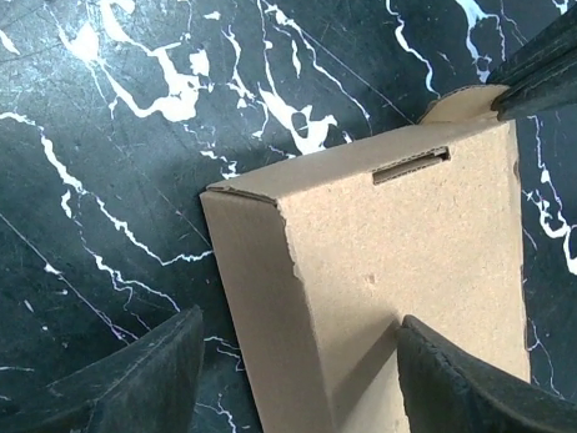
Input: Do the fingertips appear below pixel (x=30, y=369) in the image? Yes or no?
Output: No
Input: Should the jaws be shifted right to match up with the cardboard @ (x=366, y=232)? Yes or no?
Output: Yes
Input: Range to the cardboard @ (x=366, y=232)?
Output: 5 in
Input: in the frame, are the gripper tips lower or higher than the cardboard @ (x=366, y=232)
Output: Lower
